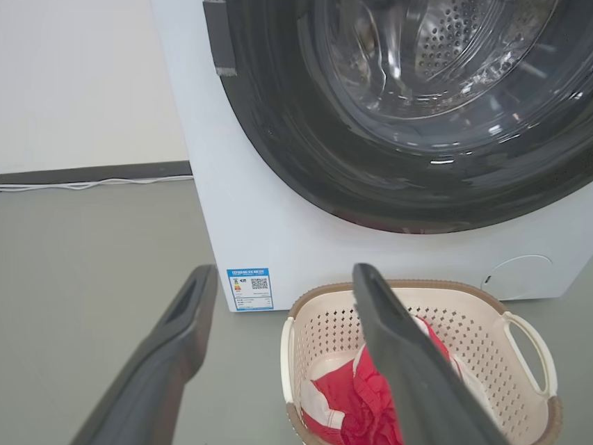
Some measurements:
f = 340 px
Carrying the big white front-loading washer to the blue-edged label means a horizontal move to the left in the frame.
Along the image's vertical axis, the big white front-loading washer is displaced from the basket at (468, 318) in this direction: up.
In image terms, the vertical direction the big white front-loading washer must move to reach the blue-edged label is down.
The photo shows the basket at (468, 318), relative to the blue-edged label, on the right.
